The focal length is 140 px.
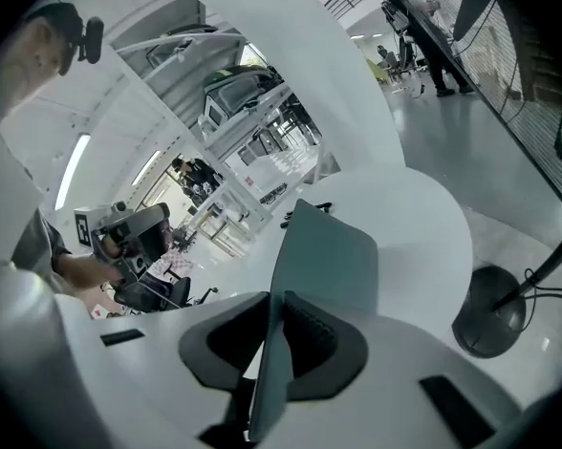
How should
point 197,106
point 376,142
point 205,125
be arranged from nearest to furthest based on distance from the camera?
1. point 376,142
2. point 205,125
3. point 197,106

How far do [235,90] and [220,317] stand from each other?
754mm

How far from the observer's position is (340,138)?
527 mm

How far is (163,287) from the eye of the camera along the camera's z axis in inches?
53.65

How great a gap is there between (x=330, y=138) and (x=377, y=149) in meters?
0.21

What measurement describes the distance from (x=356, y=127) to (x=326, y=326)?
23.44 inches

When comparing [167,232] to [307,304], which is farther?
[167,232]

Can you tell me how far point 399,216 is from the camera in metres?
0.21

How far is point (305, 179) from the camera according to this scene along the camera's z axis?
2.390ft

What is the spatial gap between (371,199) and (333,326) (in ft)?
0.97

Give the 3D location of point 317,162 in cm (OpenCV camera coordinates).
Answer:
(19.3, -32.2, 70.4)

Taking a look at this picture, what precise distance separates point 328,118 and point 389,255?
1.825ft

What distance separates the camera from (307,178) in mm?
733

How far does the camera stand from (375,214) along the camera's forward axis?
253mm

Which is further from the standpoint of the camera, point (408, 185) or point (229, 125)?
point (229, 125)

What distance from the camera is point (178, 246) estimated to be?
3749 millimetres

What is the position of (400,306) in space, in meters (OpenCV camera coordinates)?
(0.152, 0.105, 0.139)

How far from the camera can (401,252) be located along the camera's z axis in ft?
0.59

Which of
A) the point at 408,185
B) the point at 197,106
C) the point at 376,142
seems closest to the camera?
the point at 408,185

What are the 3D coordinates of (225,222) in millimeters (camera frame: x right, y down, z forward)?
(-744, -30, 1844)

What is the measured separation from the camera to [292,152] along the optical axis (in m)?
1.17

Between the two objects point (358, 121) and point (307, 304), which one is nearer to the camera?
point (307, 304)

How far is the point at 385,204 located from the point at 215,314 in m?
0.32
